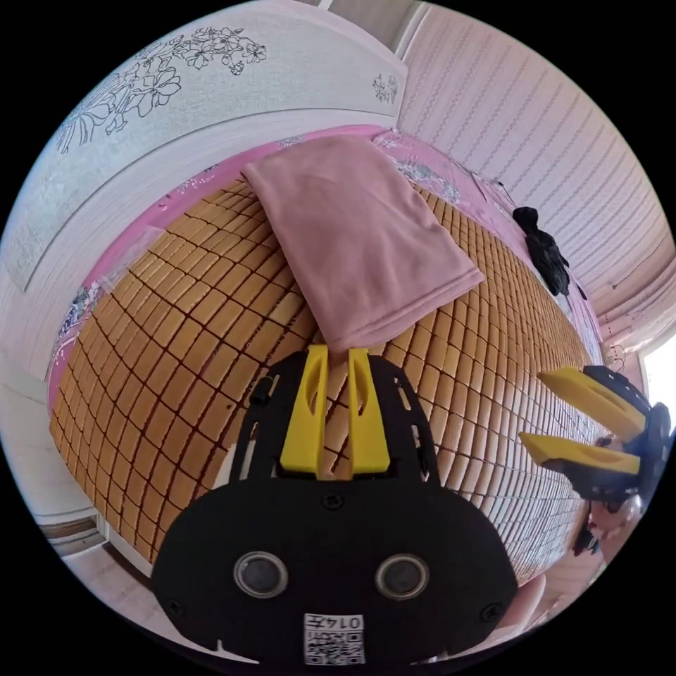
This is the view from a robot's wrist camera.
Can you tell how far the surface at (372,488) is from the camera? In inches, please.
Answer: Its depth is about 2 in.
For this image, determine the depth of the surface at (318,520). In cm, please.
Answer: It's roughly 4 cm from the lens.
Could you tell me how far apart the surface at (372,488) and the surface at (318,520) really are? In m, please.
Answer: I get 0.02 m.
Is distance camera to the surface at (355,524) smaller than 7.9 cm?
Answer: Yes.
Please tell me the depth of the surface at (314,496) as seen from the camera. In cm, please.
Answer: Its depth is about 5 cm.
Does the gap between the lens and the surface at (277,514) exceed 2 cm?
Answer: Yes.
